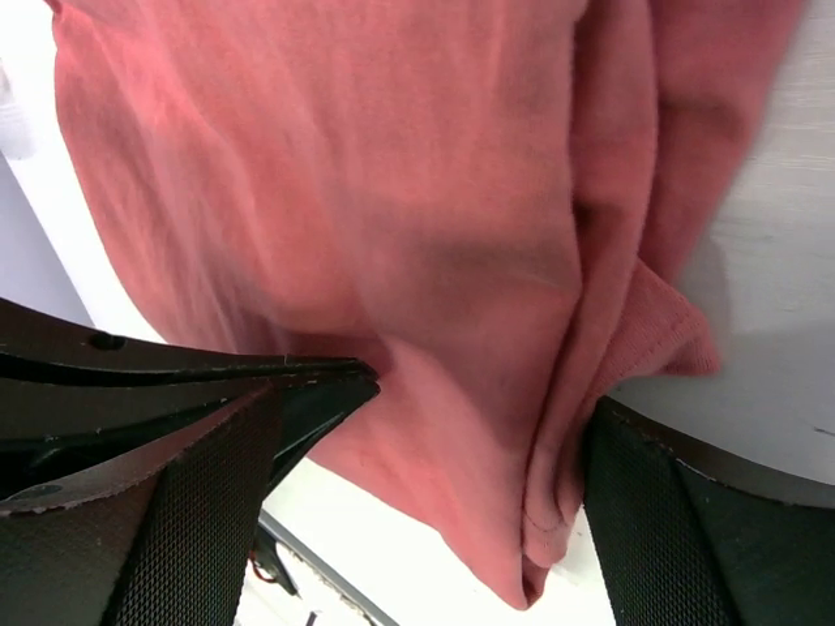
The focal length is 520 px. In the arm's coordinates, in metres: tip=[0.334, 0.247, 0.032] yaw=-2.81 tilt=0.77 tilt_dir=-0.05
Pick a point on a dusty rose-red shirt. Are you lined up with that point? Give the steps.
Dusty rose-red shirt: pixel (462, 194)
Going straight down, the gripper lands at: (423, 382)
Offset right in the picture ≈ 0.015 m
Offset up in the picture ≈ 0.062 m
Picture right, in the arm's axes = (cos(yaw), sin(yaw)) = (cos(-2.81), sin(-2.81)) = (-0.946, -0.326)
Picture up, in the arm's axes = (-sin(yaw), cos(yaw)) = (0.326, -0.946)
Move = offset right × picture right + offset up × picture up = 0.015 × (-0.946, -0.326) + 0.062 × (0.326, -0.946) = (0.006, -0.064) m
Target = tip + move = (0.334, 0.247) + (0.006, -0.064) = (0.340, 0.183) m
Length of the move = √(0.006² + (-0.064)²) = 0.064 m
Lined up (within 0.02 m)? 0.064 ≥ 0.02, so no
